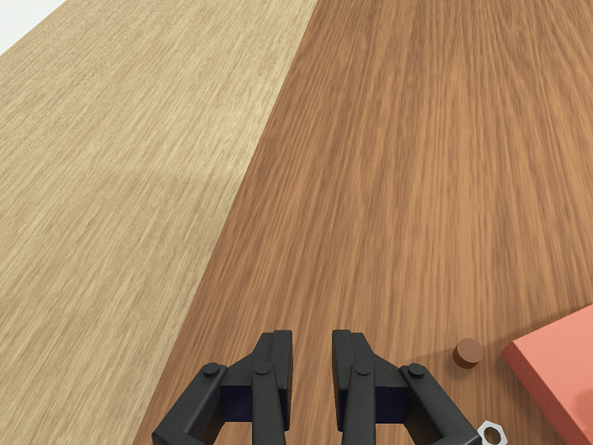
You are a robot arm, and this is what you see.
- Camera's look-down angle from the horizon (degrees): 53
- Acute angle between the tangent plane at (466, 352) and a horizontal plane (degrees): 0
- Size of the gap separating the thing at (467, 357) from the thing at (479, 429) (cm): 4.2
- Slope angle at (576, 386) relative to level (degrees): 0
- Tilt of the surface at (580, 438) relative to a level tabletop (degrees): 90
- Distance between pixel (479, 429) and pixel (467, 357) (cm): 5.6
